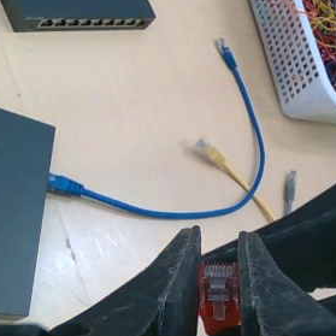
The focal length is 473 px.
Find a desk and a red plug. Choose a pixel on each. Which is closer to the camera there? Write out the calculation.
Desk: pixel (133, 109), depth ≈ 48.8 cm
Red plug: pixel (219, 295), depth ≈ 14.7 cm
Compare the depths: 14.7 < 48.8
Closer: red plug
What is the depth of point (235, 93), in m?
0.611
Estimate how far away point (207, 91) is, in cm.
57.6
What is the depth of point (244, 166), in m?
0.572
